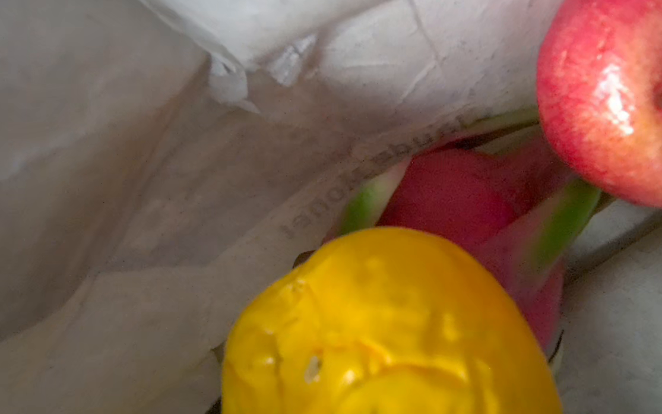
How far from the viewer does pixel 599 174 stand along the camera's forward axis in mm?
84

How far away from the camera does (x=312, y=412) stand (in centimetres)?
6.3

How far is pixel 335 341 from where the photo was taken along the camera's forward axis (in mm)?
65

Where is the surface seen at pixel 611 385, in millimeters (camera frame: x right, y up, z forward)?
(104, -62, 142)

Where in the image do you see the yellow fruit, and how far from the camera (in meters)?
(390,392), 0.060 meters

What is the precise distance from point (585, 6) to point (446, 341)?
67 mm

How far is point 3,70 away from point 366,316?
64 mm

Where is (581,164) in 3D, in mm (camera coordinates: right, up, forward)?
(58, 9, 86)

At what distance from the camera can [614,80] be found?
0.238 feet

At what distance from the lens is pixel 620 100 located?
0.073 m

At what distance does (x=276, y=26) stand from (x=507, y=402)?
72mm

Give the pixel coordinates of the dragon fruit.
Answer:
(453, 200)

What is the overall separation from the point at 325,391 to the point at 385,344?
0.037 feet

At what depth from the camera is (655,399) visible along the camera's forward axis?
0.134 meters

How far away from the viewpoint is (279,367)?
2.69 inches

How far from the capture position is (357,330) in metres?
0.065
